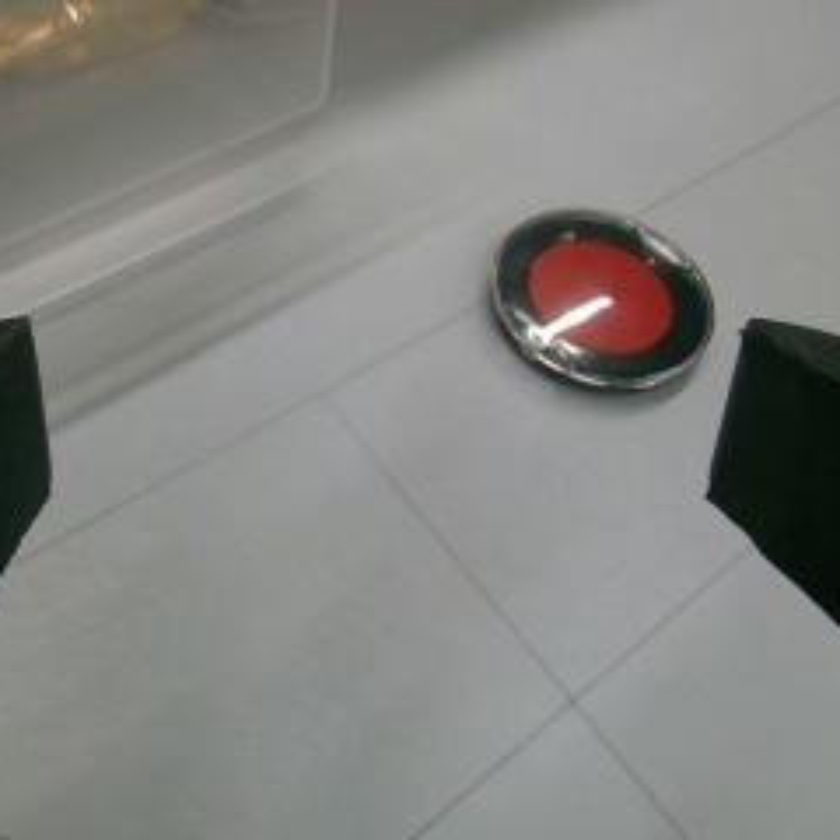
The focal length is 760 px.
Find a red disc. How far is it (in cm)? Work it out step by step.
Pixel: (603, 302)
Edges: (533, 297), (670, 297)
Span in the image = 670 - 533 = 137 px
Actual span ≈ 3.9 cm
Depth = focal length · actual span / span in the image = 760 · 3.9 / 137 = 21.6 cm
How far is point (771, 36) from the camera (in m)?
0.296
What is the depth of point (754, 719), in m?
0.161
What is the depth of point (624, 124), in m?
0.260
